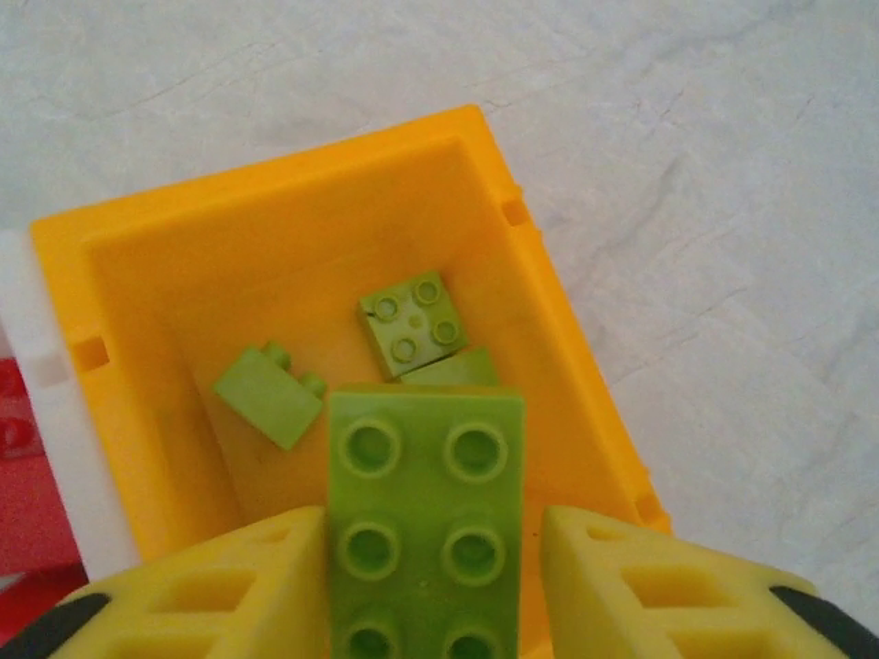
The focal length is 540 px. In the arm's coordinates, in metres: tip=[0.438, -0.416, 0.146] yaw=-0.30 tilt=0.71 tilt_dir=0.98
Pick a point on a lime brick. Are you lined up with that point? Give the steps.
Lime brick: at (427, 536)
Going straight down, the gripper lands at: (436, 535)
Error right in the image ≈ -0.003 m
Error up in the image ≈ 0.001 m
Image right, in the arm's axes = (cos(yaw), sin(yaw)) = (cos(-0.30), sin(-0.30)) = (0.955, -0.296)
Image up, in the arm's axes = (-sin(yaw), cos(yaw)) = (0.296, 0.955)
Move = error right × image right + error up × image up = -0.003 × (0.955, -0.296) + 0.001 × (0.296, 0.955) = (-0.003, 0.002) m
New position = tip + move = (0.438, -0.416) + (-0.003, 0.002) = (0.435, -0.414) m
Distance to move = √((-0.003)² + 0.002²) = 0.004 m
Lined up (within 0.02 m)? 0.004 < 0.02, so yes
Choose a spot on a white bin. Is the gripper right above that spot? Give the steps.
White bin: at (36, 370)
Going straight down, the gripper lands at: (436, 535)
Error right in the image ≈ -0.081 m
Error up in the image ≈ 0.032 m
Image right, in the arm's axes = (cos(yaw), sin(yaw)) = (cos(-0.30), sin(-0.30)) = (0.955, -0.296)
Image up, in the arm's axes = (-sin(yaw), cos(yaw)) = (0.296, 0.955)
Move = error right × image right + error up × image up = -0.081 × (0.955, -0.296) + 0.032 × (0.296, 0.955) = (-0.068, 0.055) m
New position = tip + move = (0.438, -0.416) + (-0.068, 0.055) = (0.370, -0.361) m
Distance to move = √((-0.068)² + 0.055²) = 0.087 m
Lined up (within 0.02 m)? 0.087 ≥ 0.02, so no
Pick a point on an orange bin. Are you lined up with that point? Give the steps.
Orange bin: at (274, 172)
Going straight down, the gripper lands at: (436, 535)
Error right in the image ≈ -0.033 m
Error up in the image ≈ 0.084 m
Image right, in the arm's axes = (cos(yaw), sin(yaw)) = (cos(-0.30), sin(-0.30)) = (0.955, -0.296)
Image up, in the arm's axes = (-sin(yaw), cos(yaw)) = (0.296, 0.955)
Move = error right × image right + error up × image up = -0.033 × (0.955, -0.296) + 0.084 × (0.296, 0.955) = (-0.007, 0.090) m
New position = tip + move = (0.438, -0.416) + (-0.007, 0.090) = (0.431, -0.326) m
Distance to move = √((-0.007)² + 0.090²) = 0.090 m
Lined up (within 0.02 m)? 0.090 ≥ 0.02, so no
